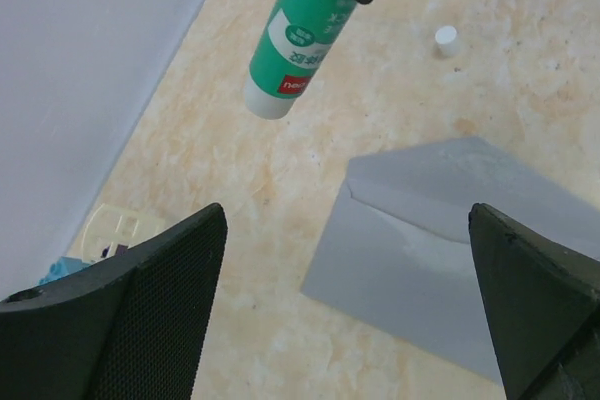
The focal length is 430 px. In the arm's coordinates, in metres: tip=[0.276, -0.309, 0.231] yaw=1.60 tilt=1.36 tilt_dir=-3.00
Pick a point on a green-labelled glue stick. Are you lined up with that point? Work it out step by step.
Green-labelled glue stick: pixel (313, 9)
Spot straight below the gripper: (476, 299)
Offset right in the image ≈ 0.021 m (measured parallel to the ground, though from here the point appears left of the landing spot)
Offset up in the image ≈ 0.030 m
Image right, in the arm's axes = (cos(yaw), sin(yaw)) = (cos(1.60), sin(1.60)) = (-0.029, 1.000)
Image up, in the arm's axes = (-sin(yaw), cos(yaw)) = (-1.000, -0.029)
Move = offset right × image right + offset up × image up = 0.021 × (-0.029, 1.000) + 0.030 × (-1.000, -0.029) = (-0.031, 0.020) m
New position = tip + move = (0.276, -0.309) + (-0.031, 0.020) = (0.245, -0.289) m
Length of the move = √((-0.031)² + 0.020²) = 0.037 m
Lined up (within 0.02 m)? 0.037 ≥ 0.02, so no
